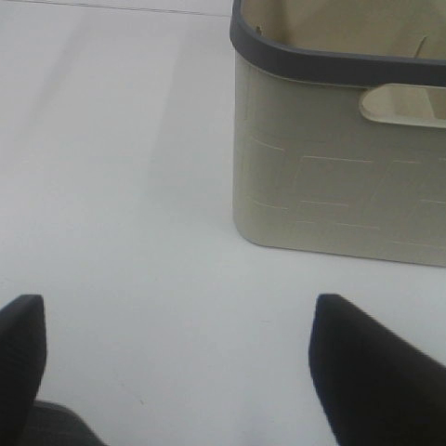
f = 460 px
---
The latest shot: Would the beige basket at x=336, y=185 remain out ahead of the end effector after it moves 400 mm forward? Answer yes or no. No
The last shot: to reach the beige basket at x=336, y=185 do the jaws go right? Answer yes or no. Yes
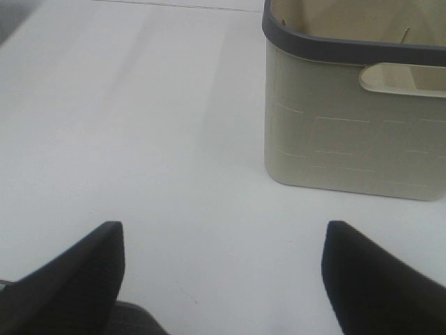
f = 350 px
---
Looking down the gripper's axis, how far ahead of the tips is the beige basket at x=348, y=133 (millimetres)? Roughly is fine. 215 mm
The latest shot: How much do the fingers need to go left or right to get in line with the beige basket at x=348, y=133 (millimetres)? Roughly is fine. Right: 124 mm
